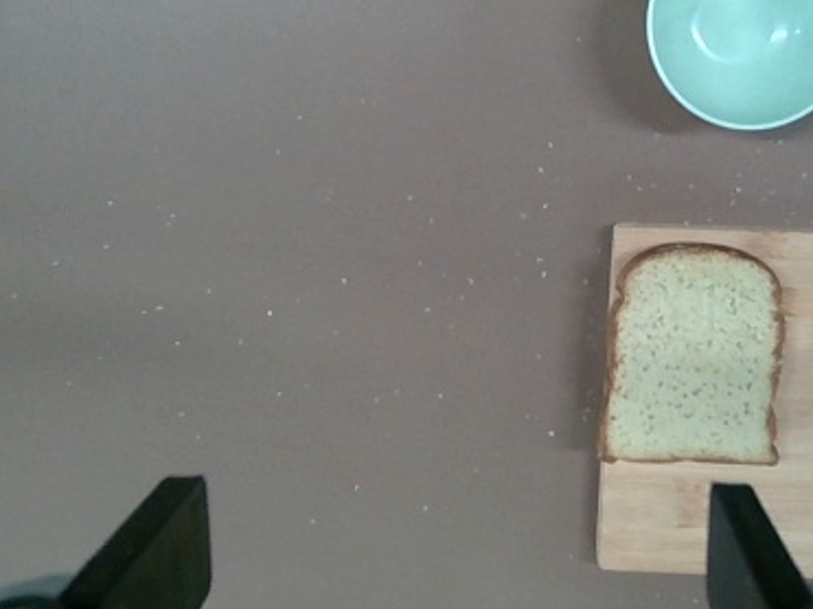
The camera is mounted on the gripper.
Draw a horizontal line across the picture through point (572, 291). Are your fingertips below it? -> Yes.
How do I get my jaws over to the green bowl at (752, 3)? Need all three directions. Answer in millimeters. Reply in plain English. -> I can touch the green bowl with my fingertips by moving 151 millimetres right, 133 millimetres up and 358 millimetres forward.
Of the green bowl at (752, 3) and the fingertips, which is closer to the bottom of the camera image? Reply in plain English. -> The fingertips are closer to the bottom edge than the green bowl at (752, 3).
